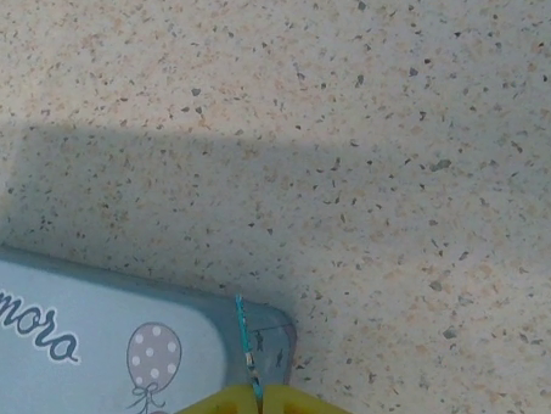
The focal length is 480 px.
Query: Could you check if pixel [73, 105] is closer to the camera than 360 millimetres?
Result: yes
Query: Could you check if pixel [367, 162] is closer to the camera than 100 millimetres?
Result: no
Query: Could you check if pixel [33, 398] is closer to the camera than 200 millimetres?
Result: yes
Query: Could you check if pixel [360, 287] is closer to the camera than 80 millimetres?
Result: no
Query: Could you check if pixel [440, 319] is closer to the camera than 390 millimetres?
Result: yes
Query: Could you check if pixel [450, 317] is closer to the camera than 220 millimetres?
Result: yes
